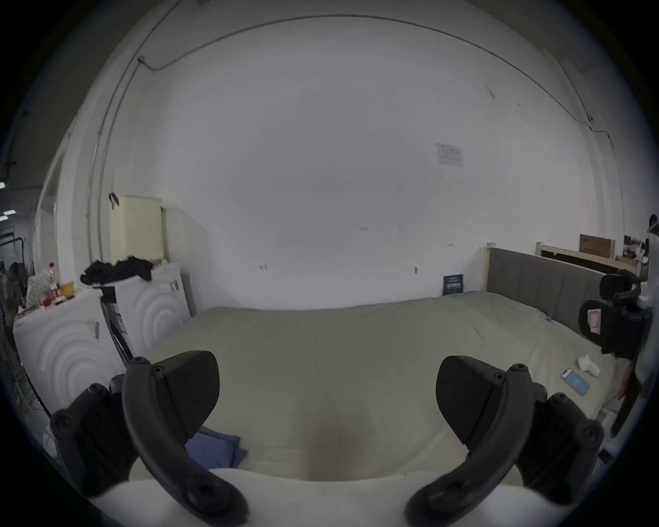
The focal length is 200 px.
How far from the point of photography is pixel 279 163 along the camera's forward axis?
1069mm

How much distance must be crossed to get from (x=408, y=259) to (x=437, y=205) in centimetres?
41.3

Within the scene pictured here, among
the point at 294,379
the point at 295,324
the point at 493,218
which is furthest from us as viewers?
the point at 493,218

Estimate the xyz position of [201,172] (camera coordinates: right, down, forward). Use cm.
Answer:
(-89.8, -64.3, 106.8)

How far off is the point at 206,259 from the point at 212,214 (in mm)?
314

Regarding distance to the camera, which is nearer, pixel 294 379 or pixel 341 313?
pixel 294 379

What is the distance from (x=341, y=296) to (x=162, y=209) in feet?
4.99

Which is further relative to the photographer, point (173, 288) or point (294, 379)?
point (173, 288)

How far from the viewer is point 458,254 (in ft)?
3.82

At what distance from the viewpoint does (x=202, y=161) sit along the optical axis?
105.4 centimetres

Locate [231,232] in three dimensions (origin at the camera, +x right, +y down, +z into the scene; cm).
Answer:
(-63.8, -20.9, 114.5)

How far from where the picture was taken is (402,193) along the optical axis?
3.606ft

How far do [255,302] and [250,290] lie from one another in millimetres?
90

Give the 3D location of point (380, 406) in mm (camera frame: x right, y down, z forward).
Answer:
(136, 381, 421)

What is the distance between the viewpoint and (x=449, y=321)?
31.66 inches

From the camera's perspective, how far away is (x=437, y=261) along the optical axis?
3.852ft

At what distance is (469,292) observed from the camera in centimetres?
113.1

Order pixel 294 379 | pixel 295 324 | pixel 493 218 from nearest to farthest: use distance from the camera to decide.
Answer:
pixel 294 379 < pixel 295 324 < pixel 493 218

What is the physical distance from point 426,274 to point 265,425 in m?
1.20

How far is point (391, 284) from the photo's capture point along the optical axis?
1198 millimetres

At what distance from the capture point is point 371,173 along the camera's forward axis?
3.541 feet

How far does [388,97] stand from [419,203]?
2.594 feet

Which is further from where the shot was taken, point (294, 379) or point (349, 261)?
point (349, 261)
